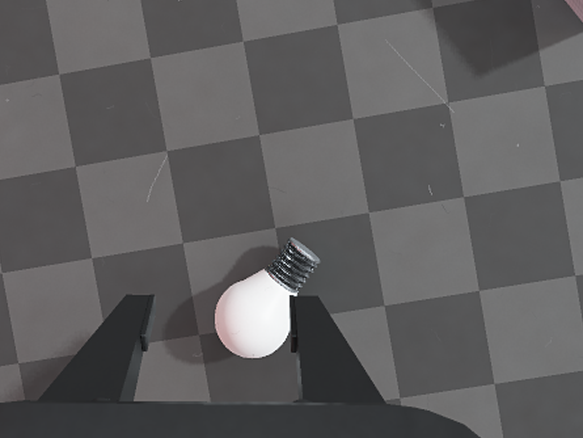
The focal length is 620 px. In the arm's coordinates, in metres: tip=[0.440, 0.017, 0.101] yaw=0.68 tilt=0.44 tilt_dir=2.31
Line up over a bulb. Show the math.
Bulb: pixel (263, 303)
Where the gripper would land: (238, 249)
Offset right in the picture ~ 0.010 m
Offset up in the picture ~ -0.013 m
Picture right, in the arm's axes = (cos(yaw), sin(yaw)) = (cos(0.68), sin(0.68)) = (0.778, 0.629)
Picture up, in the arm's axes = (-sin(yaw), cos(yaw)) = (-0.629, 0.778)
Move = offset right * picture right + offset up * picture up = 0.010 * (0.778, 0.629) + (-0.013) * (-0.629, 0.778) = (0.016, -0.004) m
Target = tip + move = (0.440, 0.017) + (0.016, -0.004) = (0.456, 0.013) m
Length of the move = sqrt(0.016**2 + (-0.004)**2) = 0.016 m
Lined up already (within 0.02 m)? 0.016 < 0.02, so yes
